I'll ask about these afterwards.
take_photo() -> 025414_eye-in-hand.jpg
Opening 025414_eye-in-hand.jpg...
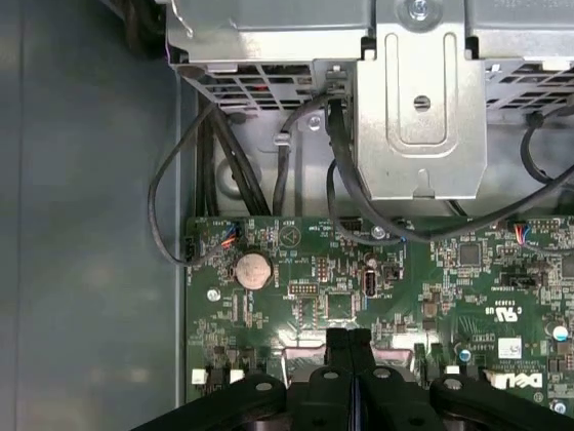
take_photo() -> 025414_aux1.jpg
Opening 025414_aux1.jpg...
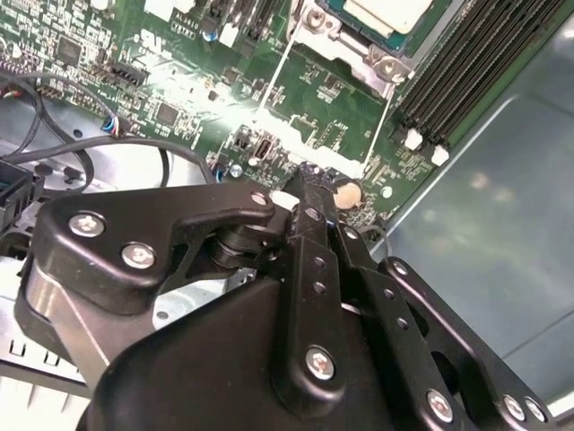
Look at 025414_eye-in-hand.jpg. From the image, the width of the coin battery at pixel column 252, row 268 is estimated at 0.8 inches.
